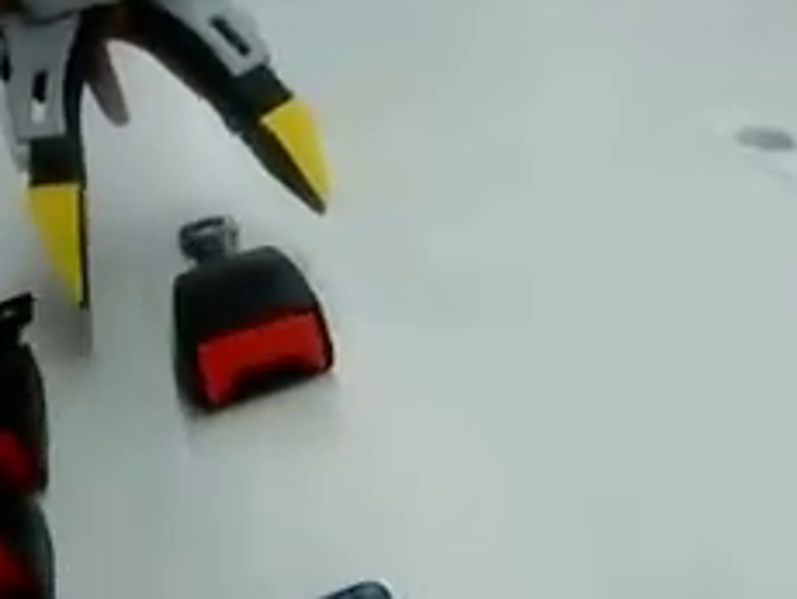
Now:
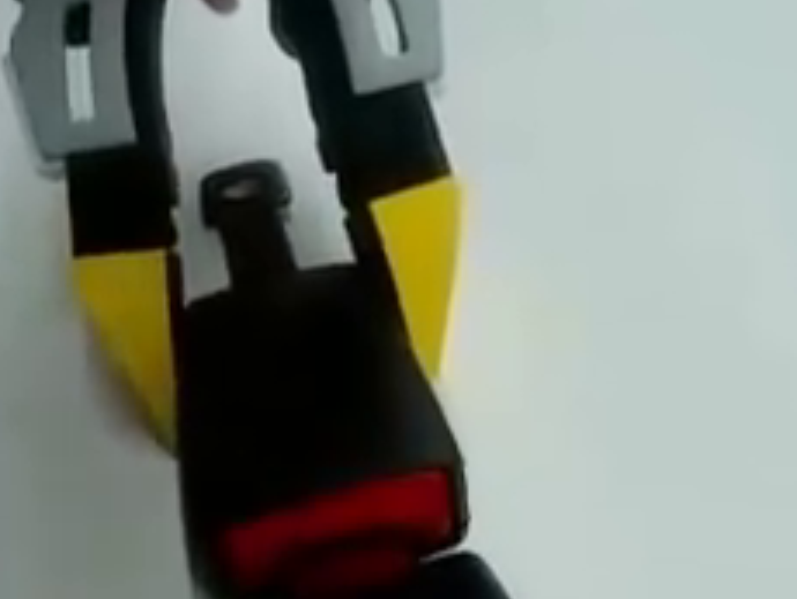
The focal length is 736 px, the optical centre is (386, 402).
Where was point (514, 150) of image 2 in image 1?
[394, 212]
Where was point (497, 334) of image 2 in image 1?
[377, 305]
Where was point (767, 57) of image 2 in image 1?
[593, 124]
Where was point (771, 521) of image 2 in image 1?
[543, 368]
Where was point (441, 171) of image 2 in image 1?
[328, 209]
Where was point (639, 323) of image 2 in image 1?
[465, 289]
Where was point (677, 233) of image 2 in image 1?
[497, 241]
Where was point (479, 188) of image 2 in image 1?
[370, 236]
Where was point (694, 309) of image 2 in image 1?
[502, 277]
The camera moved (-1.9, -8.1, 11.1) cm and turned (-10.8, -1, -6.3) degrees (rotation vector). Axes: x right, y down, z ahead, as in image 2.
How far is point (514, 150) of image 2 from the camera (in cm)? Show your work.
Same point in image 1: (394, 212)
Lens distortion: too large to triangulate
Depth by eye: about 24.4 cm
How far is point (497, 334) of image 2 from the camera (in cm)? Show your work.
Same point in image 1: (377, 305)
Lens distortion: small
With the camera's turn undone = (377, 305) rotated by (10.8, 1, 6.3) degrees = (409, 159)
Parallax in y = 159 - 334 = -175 px
Pixels from centre = 159 - 402 = -243 px
Depth = (focal length * move down - pixels from centre * move ahead) / parallax = (736 * (-8.1) - (-243) * 11.1) / (-175) = (-5961.6 - (-2697.3)) / (-175) = -3264.3 / (-175) = 18.7 cm
